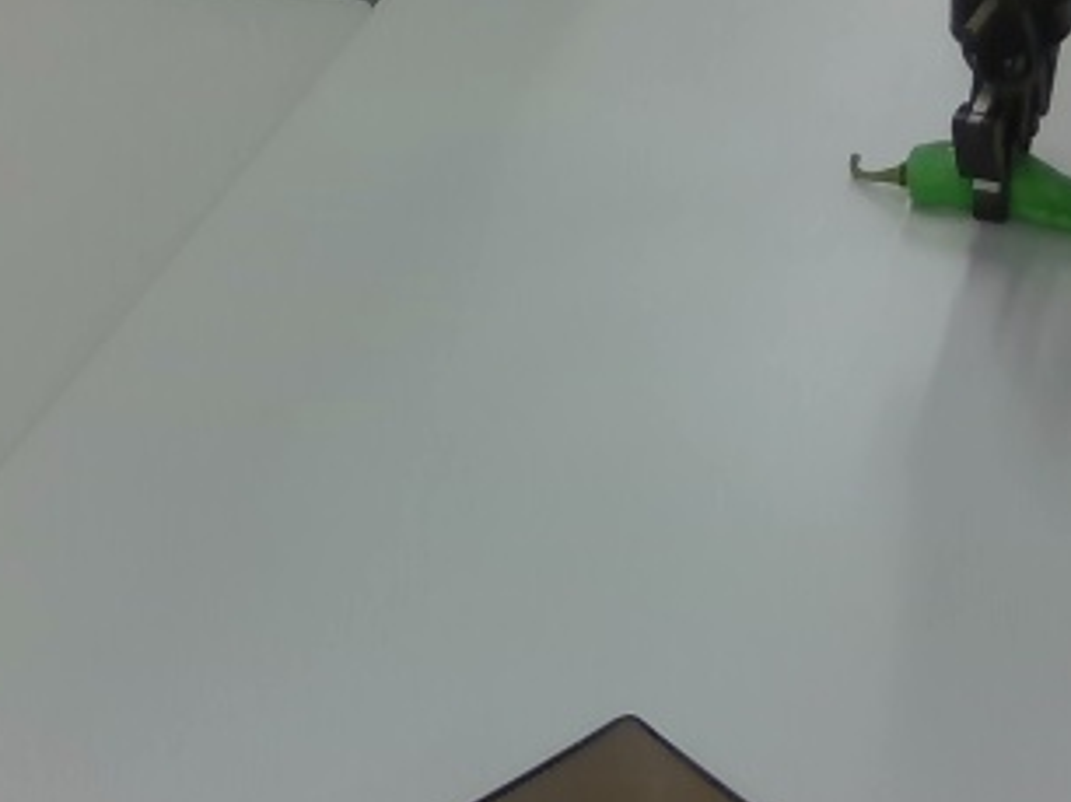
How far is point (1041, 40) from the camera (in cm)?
131.7
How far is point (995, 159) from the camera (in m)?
1.351
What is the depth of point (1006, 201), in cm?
140.4
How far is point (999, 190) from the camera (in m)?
1.394
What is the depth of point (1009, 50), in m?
1.322
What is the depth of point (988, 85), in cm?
134.2
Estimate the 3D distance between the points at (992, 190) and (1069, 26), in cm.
11.9
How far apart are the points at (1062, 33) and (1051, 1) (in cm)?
2.7
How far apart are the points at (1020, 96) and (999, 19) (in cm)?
6.4
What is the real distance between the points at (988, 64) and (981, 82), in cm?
1.3
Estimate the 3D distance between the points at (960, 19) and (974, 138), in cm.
7.4
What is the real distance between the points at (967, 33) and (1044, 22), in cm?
4.6
